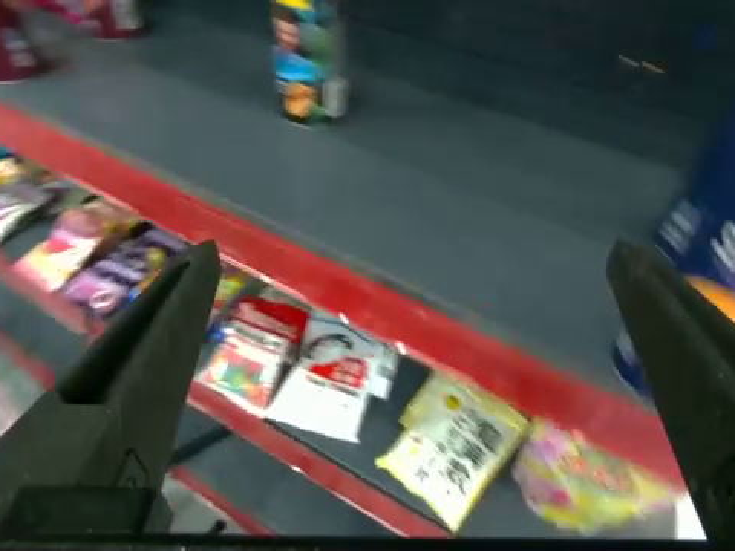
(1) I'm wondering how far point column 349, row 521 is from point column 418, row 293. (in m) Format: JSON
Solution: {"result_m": 0.829}
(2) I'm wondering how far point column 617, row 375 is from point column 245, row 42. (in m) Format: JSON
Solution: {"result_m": 0.571}
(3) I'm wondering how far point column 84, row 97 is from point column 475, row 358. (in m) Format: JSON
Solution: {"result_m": 0.470}
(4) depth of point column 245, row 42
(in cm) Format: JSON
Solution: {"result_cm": 63.5}
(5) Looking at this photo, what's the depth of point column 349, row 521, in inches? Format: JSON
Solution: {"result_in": 40.2}
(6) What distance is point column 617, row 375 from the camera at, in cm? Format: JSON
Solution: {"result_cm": 31.2}
